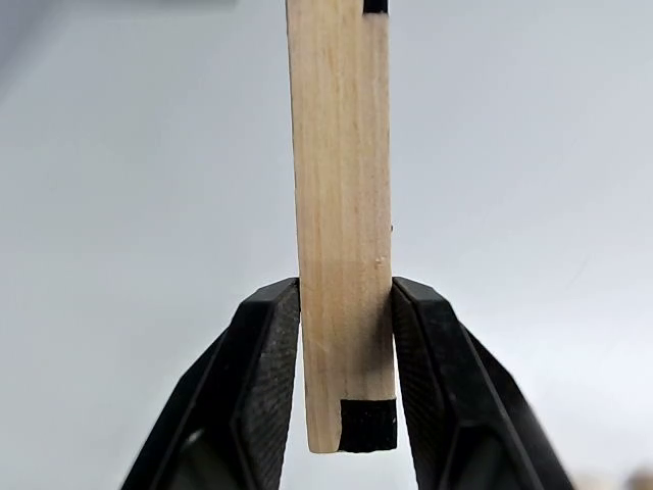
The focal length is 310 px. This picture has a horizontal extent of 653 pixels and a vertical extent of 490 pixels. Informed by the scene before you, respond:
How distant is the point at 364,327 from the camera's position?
90 mm

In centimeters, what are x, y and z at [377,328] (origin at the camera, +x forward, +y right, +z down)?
(9.0, 1.2, 1.8)

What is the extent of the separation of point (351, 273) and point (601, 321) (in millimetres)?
211

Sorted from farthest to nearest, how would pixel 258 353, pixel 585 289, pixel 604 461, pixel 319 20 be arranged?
pixel 585 289
pixel 604 461
pixel 319 20
pixel 258 353

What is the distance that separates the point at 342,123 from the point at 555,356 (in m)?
0.203

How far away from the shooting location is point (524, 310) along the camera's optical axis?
8.36 inches

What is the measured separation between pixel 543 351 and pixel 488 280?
0.056 meters

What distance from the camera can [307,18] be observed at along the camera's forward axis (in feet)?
0.282

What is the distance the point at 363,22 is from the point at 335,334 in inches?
3.42

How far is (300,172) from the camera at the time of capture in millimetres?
89

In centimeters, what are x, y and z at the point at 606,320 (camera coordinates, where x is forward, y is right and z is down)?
(20.5, 17.9, 3.7)

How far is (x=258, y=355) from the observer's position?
63mm

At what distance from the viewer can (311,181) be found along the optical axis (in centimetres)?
8.8

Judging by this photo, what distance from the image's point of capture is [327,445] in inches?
3.75

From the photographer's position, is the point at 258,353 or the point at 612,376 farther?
the point at 612,376

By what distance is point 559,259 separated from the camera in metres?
0.226

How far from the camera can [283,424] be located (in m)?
0.076

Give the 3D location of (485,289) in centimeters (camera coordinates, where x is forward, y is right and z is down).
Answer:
(22.1, 10.6, 1.8)

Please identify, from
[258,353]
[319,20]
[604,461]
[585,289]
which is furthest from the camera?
[585,289]

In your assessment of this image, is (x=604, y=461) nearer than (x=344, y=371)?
No

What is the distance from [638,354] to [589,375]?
1.43 inches

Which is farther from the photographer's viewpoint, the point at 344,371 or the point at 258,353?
the point at 344,371
